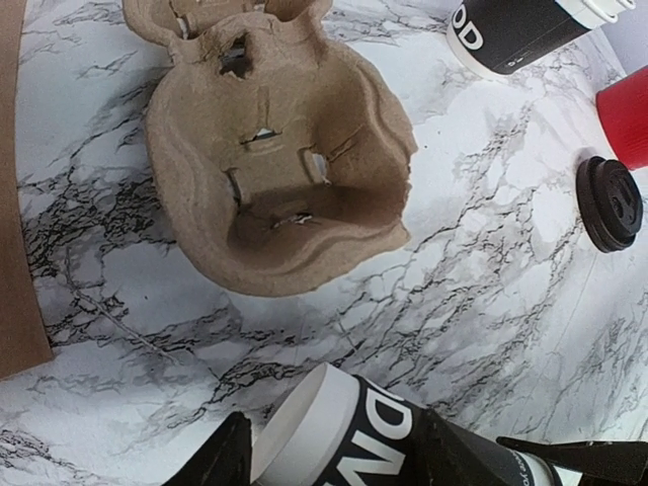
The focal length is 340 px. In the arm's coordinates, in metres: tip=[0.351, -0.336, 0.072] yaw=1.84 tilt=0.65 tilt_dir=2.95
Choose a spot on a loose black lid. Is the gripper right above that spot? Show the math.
Loose black lid: pixel (610, 203)
Going straight down, the gripper lands at: (333, 427)
Error right in the image ~ 0.256 m
Error up in the image ~ 0.106 m
Image right, in the arm's axes = (cos(yaw), sin(yaw)) = (cos(1.84), sin(1.84)) = (-0.266, 0.964)
Image up, in the arm's axes = (-sin(yaw), cos(yaw)) = (-0.964, -0.266)
Move = error right * image right + error up * image up = 0.256 * (-0.266, 0.964) + 0.106 * (-0.964, -0.266) = (-0.170, 0.219) m
Target = tip + move = (0.351, -0.336) + (-0.170, 0.219) = (0.181, -0.117) m
Distance to move = sqrt((-0.170)**2 + 0.219**2) = 0.277 m
Lined up (within 0.02 m)? 0.277 >= 0.02, so no
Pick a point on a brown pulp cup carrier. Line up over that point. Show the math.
Brown pulp cup carrier: pixel (273, 162)
Going straight down, the gripper lands at: (333, 427)
Error right in the image ~ -0.008 m
Error up in the image ~ 0.105 m
Image right, in the arm's axes = (cos(yaw), sin(yaw)) = (cos(1.84), sin(1.84)) = (-0.266, 0.964)
Image up, in the arm's axes = (-sin(yaw), cos(yaw)) = (-0.964, -0.266)
Move = error right * image right + error up * image up = -0.008 * (-0.266, 0.964) + 0.105 * (-0.964, -0.266) = (-0.099, -0.036) m
Target = tip + move = (0.351, -0.336) + (-0.099, -0.036) = (0.252, -0.372) m
Distance to move = sqrt((-0.099)**2 + (-0.036)**2) = 0.105 m
Lined up before the move (within 0.02 m)? 0.105 >= 0.02, so no
